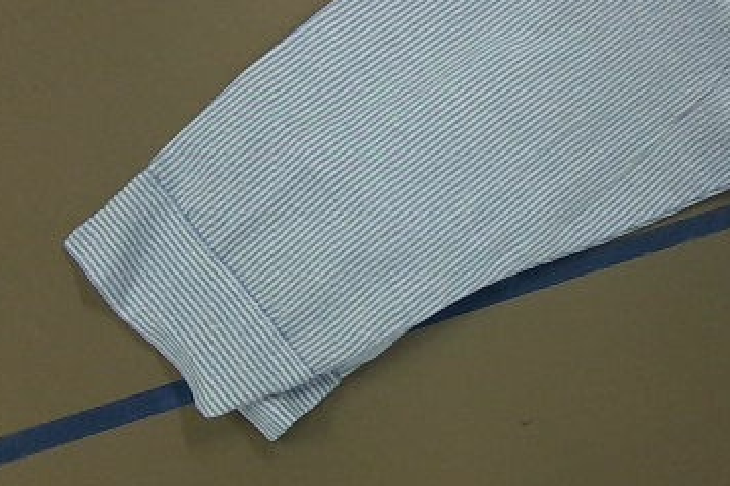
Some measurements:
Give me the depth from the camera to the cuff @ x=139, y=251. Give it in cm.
The cuff @ x=139, y=251 sits about 37.3 centimetres away.
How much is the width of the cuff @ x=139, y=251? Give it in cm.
Roughly 4.1 centimetres.
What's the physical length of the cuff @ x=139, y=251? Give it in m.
It comes to about 0.097 metres.
